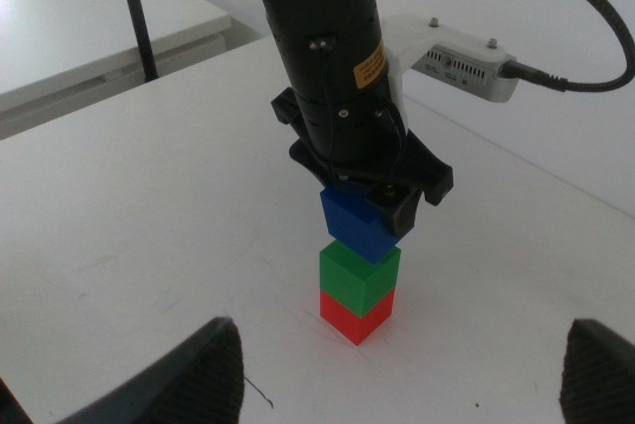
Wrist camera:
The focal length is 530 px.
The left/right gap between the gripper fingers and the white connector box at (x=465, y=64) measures 0.048 m to the right.
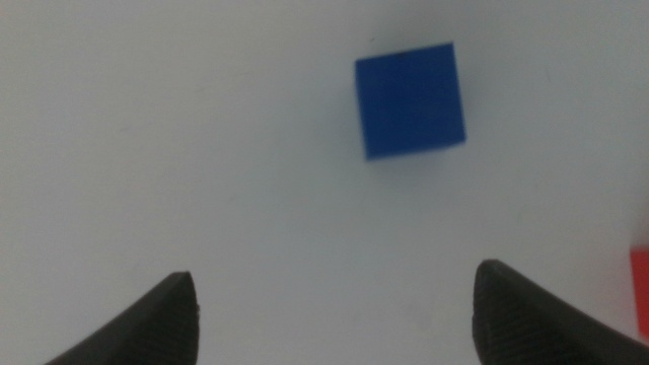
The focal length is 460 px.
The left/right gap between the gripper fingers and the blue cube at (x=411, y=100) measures 0.038 m to the right.
